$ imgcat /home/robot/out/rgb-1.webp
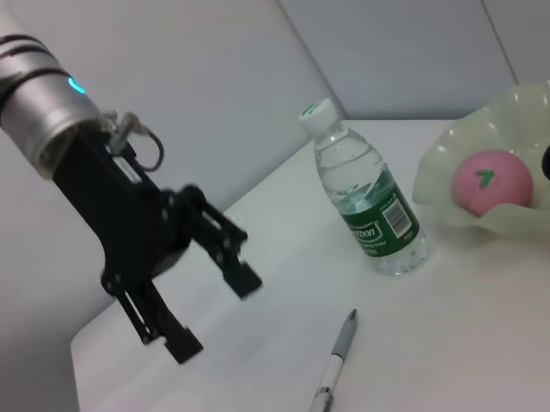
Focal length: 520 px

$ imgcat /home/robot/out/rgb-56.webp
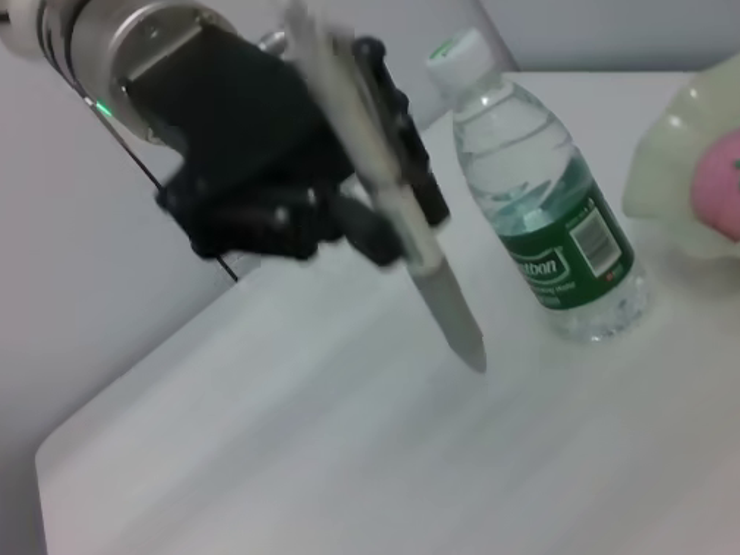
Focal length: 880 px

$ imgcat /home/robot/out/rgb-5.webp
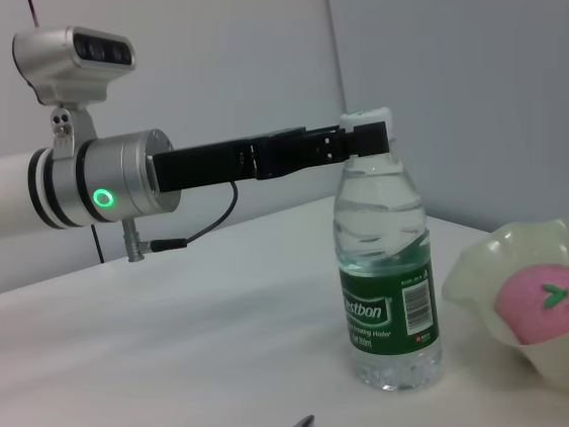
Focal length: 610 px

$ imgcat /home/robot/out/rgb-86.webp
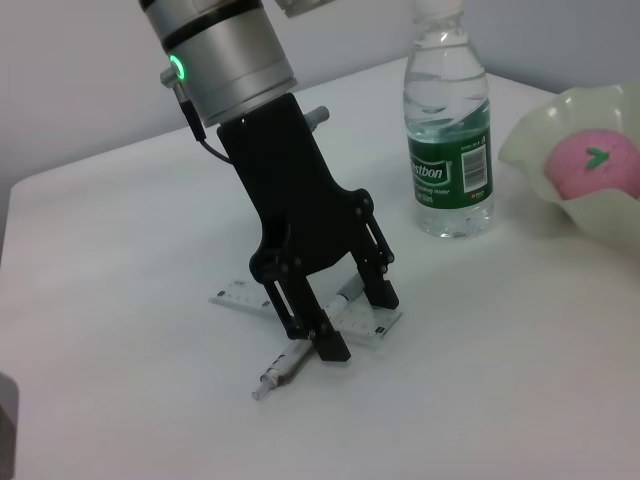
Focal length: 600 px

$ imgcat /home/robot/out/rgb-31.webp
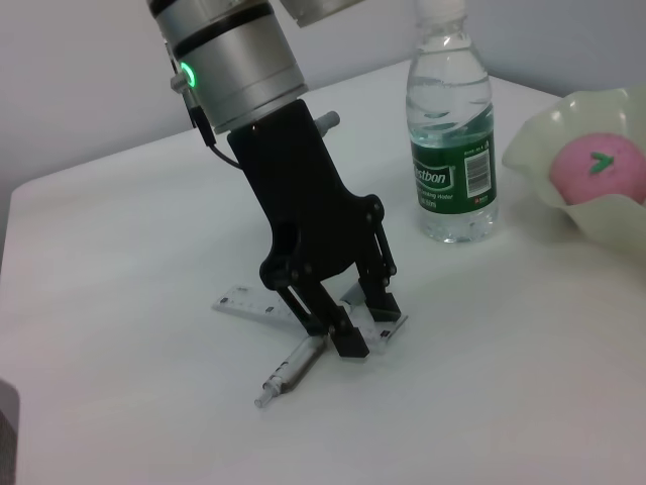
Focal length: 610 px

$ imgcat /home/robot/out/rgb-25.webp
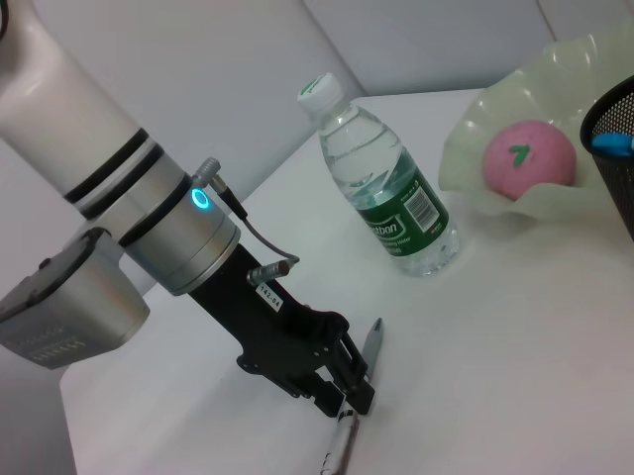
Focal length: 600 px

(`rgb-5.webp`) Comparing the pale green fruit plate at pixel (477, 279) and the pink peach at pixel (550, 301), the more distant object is the pale green fruit plate.
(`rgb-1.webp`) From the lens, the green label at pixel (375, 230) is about forty-seven centimetres away.
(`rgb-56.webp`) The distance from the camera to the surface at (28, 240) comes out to eighty-two centimetres.
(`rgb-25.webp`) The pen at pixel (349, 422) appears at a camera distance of forty-one centimetres.
